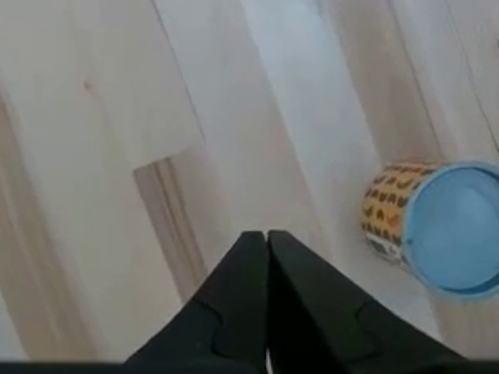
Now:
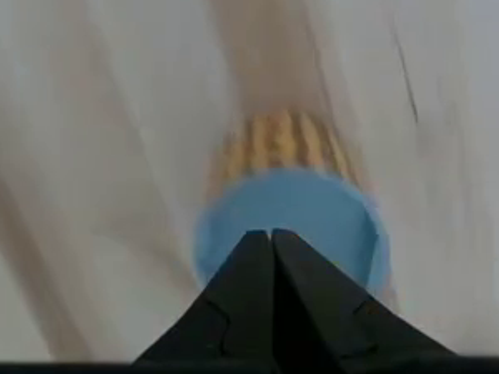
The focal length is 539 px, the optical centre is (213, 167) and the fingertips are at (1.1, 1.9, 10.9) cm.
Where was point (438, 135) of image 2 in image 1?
out of view
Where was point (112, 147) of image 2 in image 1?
[284, 196]
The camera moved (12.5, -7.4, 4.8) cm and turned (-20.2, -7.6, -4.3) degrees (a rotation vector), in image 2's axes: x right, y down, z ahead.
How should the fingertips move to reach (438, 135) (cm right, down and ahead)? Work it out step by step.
Match in image 1: out of view, so can't triangulate
Depth by eye ≈ 21.7 cm
Right of the camera = (x - centre x) · depth / focal length = (438 - 213) · 21.7 / 539 = 9.1 cm
Down from the camera = (y - centre y) · depth / focal length = (135 - 167) · 21.7 / 539 = -1.3 cm
Offset = (right, down, depth) - fingertips = (9.1, -1.3, 21.7) - (1.1, 1.9, 10.9) = (8.0, -3.2, 10.8) cm
Between the fingers? no
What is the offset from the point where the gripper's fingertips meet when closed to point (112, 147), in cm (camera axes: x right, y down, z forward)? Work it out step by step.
Match in image 1: (284, 196)
Lens distortion: small
Without the rotation = (284, 196) rotated by (20.2, 7.6, 4.3) degrees = (369, 8)
Shift in x = 369 - 112 = 257 px
Pixels from centre = 369 - 213 = 156 px
Depth = (focal length · move right - pixels from centre · move ahead) / shift = (539 · 12.5 - 156 · 4.8) / 257 = (6737.5 - 748.8) / 257 = 5988.7 / 257 = 23.3 cm
Right of the camera = (x - centre x) · depth / focal length = (112 - 213) · 23.3 / 539 = -4.4 cm
Down from the camera = (y - centre y) · depth / focal length = (147 - 167) · 23.3 / 539 = -0.9 cm
Offset = (right, down, depth) - fingertips = (-4.4, -0.9, 23.3) - (1.1, 1.9, 10.9) = (-5.5, -2.8, 12.4) cm
Between the fingers? no
